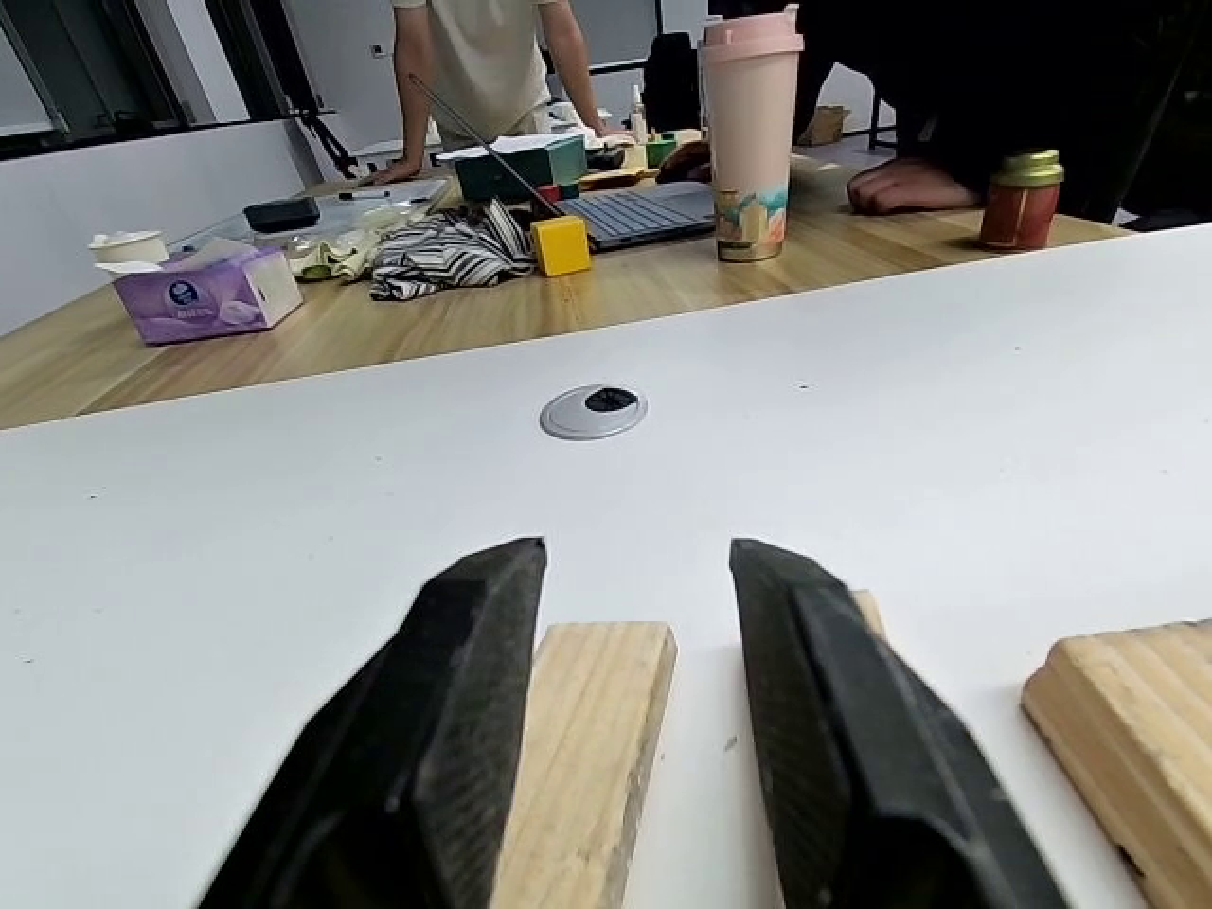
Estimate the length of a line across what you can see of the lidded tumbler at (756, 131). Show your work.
True size ≈ 6.9 cm
Edges: (707, 131), (792, 131)
Apparent size = 792 - 707 = 85 px
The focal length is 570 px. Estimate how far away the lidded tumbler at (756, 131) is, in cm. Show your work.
Distance = focal length · true size / apparent size = 570 · 6.9 / 85 = 46.3 cm
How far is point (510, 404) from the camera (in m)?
0.309
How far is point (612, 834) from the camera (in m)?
0.110
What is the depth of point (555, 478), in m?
0.250
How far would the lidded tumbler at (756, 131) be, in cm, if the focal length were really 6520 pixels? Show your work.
Distance = focal length · true size / apparent size = 6520 · 6.9 / 85 = 529.3 cm
